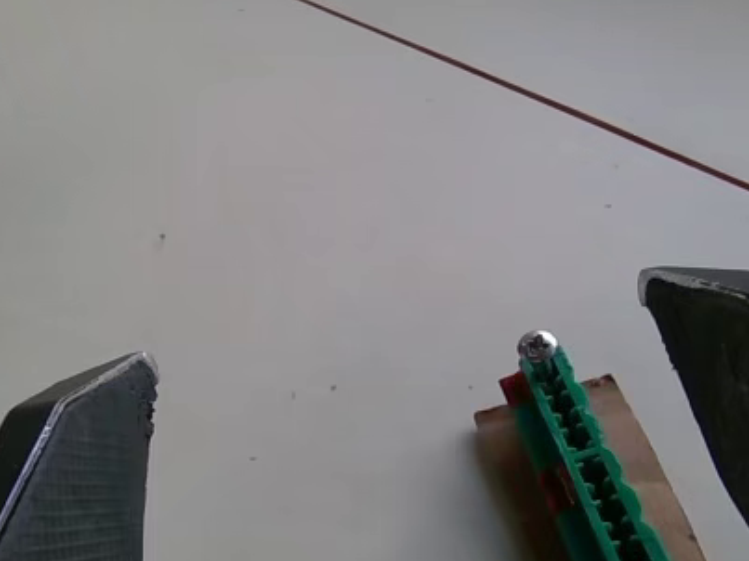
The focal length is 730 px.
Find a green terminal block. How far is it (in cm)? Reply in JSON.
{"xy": [619, 556], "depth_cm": 10.3}
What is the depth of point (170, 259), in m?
0.180
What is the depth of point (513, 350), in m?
0.145
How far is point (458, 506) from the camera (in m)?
0.127
